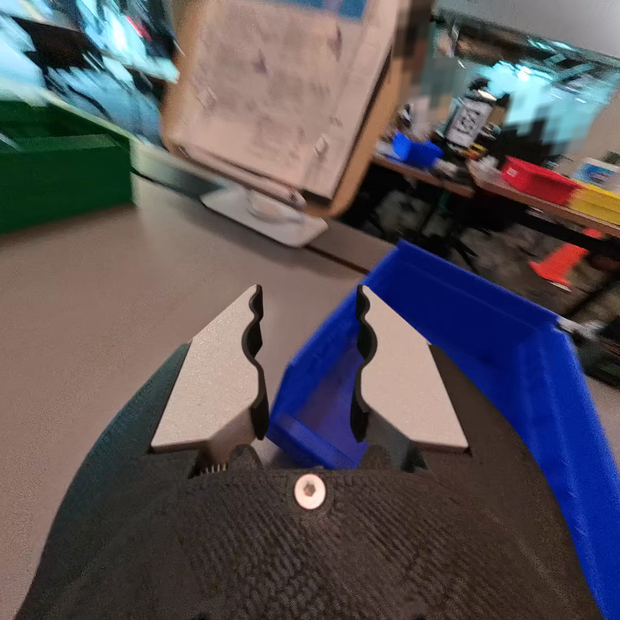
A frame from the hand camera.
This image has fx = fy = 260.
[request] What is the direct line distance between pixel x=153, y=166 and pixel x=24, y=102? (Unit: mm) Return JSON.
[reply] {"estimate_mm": 199}
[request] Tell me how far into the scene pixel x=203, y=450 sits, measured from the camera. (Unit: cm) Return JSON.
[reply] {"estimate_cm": 6.2}
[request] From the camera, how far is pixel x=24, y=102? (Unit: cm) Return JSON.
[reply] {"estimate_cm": 41.7}
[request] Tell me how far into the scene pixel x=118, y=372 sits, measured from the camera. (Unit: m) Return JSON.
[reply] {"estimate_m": 0.238}
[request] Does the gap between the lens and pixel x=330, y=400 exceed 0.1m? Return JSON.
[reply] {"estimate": true}
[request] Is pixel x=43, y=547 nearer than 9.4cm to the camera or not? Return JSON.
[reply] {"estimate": false}
